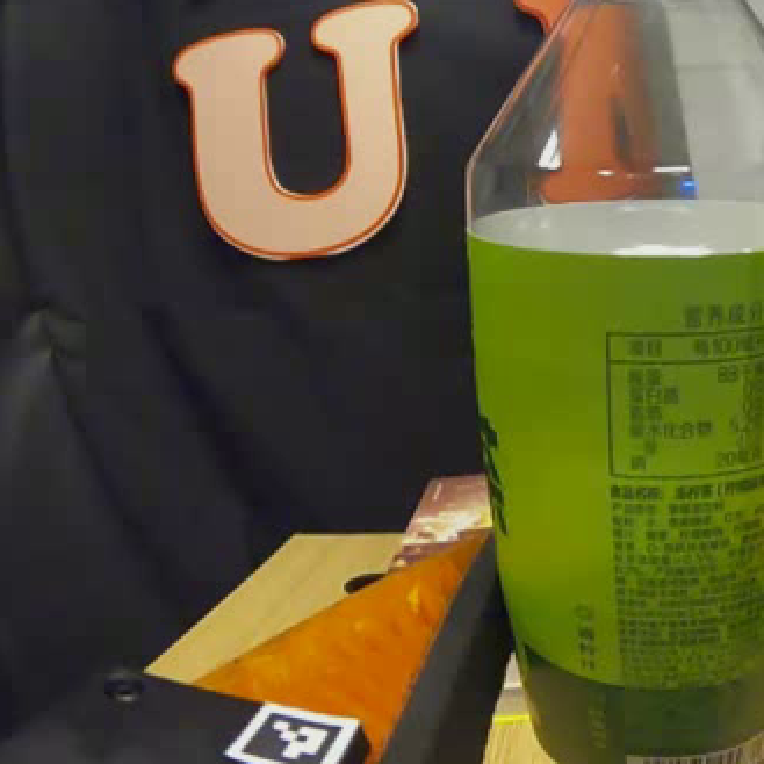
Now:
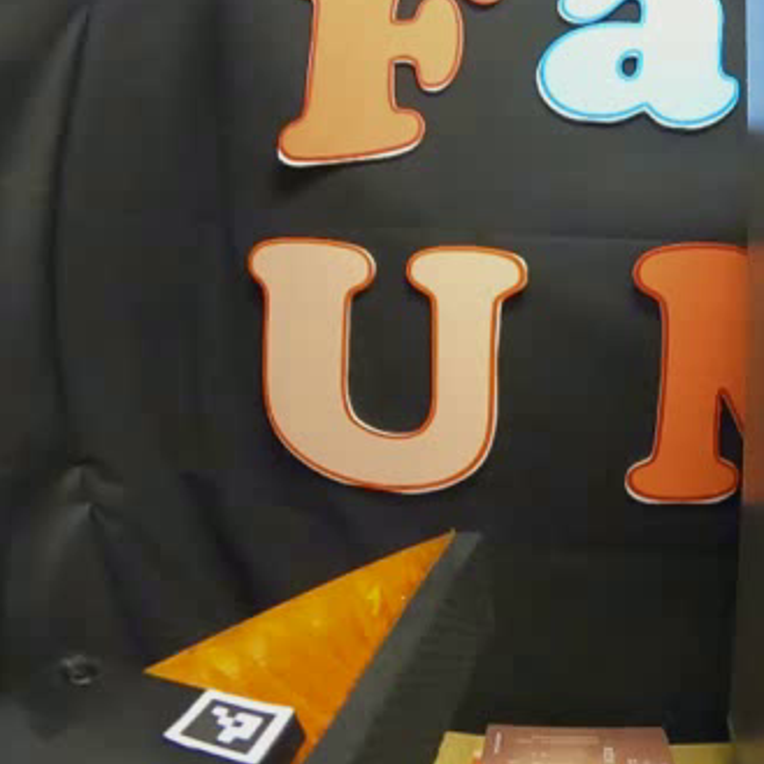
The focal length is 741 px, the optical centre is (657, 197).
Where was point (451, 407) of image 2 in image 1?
[365, 153]
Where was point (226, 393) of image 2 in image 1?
[166, 211]
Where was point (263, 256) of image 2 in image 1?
[185, 61]
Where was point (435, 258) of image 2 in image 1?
[335, 20]
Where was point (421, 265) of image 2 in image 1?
[323, 29]
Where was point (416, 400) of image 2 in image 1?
[333, 156]
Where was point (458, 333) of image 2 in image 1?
[363, 82]
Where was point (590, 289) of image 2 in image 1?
[476, 20]
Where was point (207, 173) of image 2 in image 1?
[130, 12]
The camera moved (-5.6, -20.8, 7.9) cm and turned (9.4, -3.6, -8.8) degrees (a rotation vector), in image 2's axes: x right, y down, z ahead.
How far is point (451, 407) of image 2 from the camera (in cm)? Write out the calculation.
Match in image 1: (365, 153)
Lens distortion: too large to triangulate
Estimated depth ≈ 68.2 cm
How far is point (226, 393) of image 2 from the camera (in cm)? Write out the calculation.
Match in image 1: (166, 211)
Lens distortion: too large to triangulate
Estimated depth ≈ 69.8 cm
